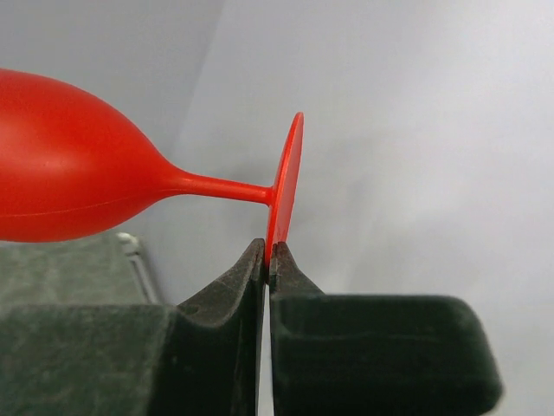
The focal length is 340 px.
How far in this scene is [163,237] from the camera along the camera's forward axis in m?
0.630

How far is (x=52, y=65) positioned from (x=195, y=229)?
0.278 meters

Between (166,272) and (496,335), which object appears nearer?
(496,335)

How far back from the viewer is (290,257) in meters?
0.120

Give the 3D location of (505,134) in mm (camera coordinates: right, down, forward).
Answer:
(142, -45, 215)

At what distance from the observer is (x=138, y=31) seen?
0.389m

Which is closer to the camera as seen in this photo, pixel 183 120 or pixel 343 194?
pixel 343 194

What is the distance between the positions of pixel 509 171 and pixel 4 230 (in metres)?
0.270

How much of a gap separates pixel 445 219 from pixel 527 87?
0.321 ft

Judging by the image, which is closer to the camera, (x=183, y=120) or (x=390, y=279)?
(x=390, y=279)

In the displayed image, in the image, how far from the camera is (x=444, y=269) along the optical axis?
0.831ft

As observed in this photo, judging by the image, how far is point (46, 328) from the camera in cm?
3.3

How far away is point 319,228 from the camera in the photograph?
340mm

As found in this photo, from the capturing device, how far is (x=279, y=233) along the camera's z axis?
5.86 inches

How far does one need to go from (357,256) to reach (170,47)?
33.7cm

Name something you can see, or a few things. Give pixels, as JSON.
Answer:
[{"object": "wine glass", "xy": [79, 178]}]

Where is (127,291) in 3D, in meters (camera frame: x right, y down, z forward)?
(-0.285, 0.157, 0.619)

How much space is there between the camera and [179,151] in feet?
1.762
